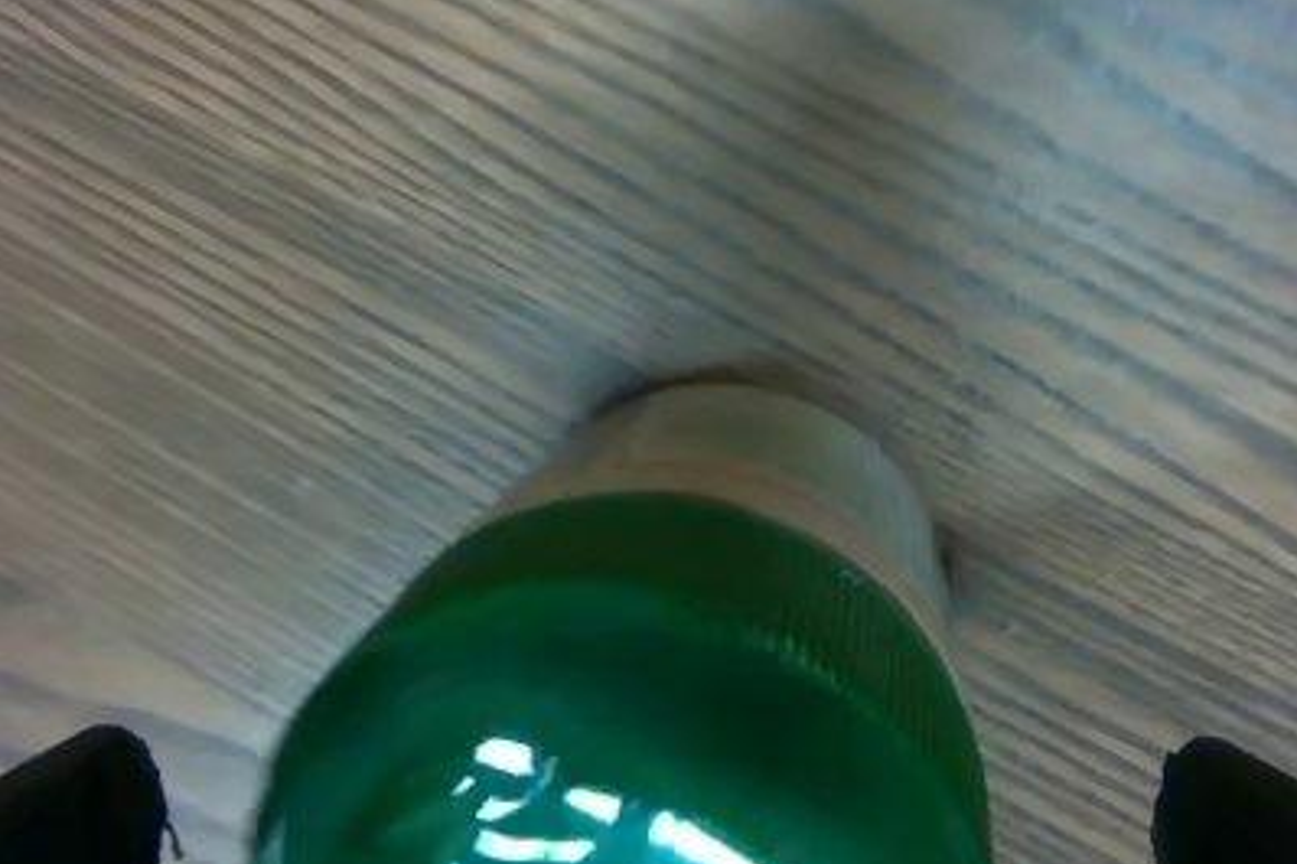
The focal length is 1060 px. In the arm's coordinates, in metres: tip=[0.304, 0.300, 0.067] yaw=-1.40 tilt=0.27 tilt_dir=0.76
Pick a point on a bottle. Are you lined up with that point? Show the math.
Bottle: at (627, 777)
Going straight down, the gripper lands at: (663, 786)
Error right in the picture ≈ 0.000 m
Error up in the picture ≈ 0.009 m
Picture right, in the arm's axes = (cos(yaw), sin(yaw)) = (cos(-1.40), sin(-1.40)) = (0.170, -0.985)
Picture up, in the arm's axes = (-sin(yaw), cos(yaw)) = (0.985, 0.170)
Move = error right × picture right + error up × picture up = 0.000 × (0.170, -0.985) + 0.009 × (0.985, 0.170) = (0.009, 0.002) m
Goal = tip + move = (0.304, 0.300) + (0.009, 0.002) = (0.313, 0.302) m
Distance to move = √(0.009² + 0.002²) = 0.009 m
Lined up (within 0.02 m)? 0.009 < 0.02, so yes
